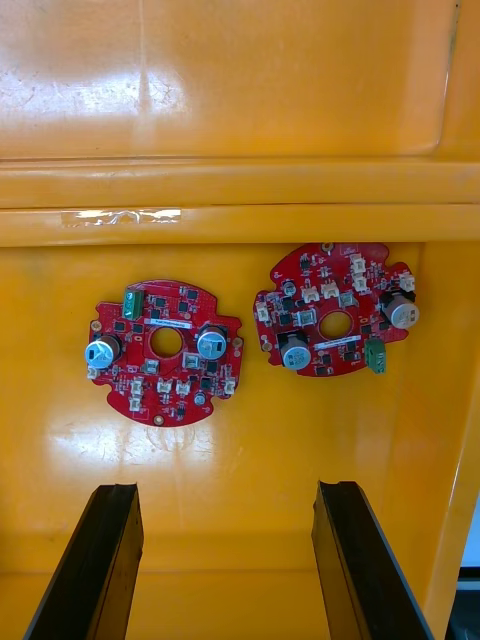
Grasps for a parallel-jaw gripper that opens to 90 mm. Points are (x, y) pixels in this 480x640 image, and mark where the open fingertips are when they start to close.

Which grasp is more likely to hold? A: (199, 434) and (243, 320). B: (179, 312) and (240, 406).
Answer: B

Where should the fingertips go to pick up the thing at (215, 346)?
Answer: [[96, 402], [134, 281]]

